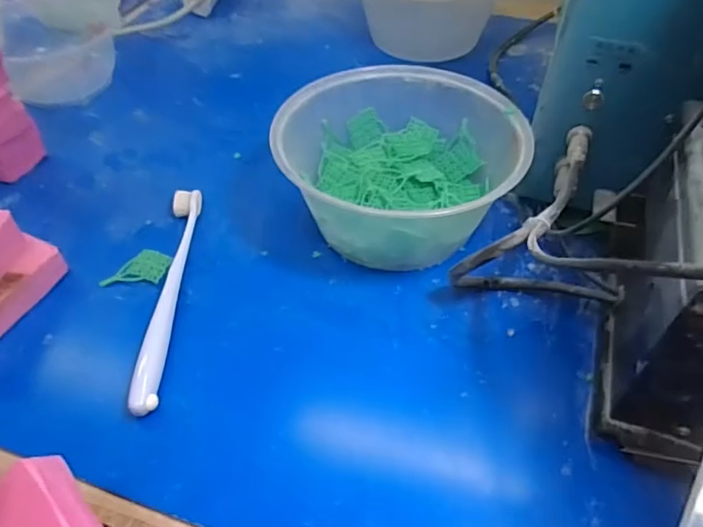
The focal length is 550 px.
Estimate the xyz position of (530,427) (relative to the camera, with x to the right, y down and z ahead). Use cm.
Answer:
(9.7, 8.9, 29.4)

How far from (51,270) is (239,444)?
18.0cm

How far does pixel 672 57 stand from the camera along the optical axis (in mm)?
301

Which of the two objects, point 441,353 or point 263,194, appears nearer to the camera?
point 441,353

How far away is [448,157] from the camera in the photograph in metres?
0.42

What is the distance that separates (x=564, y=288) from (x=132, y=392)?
0.26 meters

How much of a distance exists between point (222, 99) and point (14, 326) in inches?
11.12

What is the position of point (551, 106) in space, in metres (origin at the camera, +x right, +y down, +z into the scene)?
(0.128, -0.100, 0.349)

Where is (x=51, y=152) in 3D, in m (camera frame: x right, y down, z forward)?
(-0.257, -0.095, 0.468)

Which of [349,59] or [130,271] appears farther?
[349,59]

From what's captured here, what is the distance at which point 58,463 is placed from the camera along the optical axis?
0.757ft

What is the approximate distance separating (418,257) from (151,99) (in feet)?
1.07

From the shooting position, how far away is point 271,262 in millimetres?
385

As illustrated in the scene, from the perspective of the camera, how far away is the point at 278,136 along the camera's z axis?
36.1cm

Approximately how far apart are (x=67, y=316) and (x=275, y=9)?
0.46 meters

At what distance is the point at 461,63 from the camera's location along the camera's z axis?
0.59m

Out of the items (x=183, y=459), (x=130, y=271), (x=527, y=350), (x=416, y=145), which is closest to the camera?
(x=183, y=459)

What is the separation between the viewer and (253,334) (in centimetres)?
34.3

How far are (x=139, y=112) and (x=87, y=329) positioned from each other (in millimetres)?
252

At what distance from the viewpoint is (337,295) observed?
36.8 centimetres

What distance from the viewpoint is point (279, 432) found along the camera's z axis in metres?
0.30

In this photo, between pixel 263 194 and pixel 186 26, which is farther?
pixel 186 26

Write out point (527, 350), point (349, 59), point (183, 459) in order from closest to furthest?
point (183, 459) < point (527, 350) < point (349, 59)
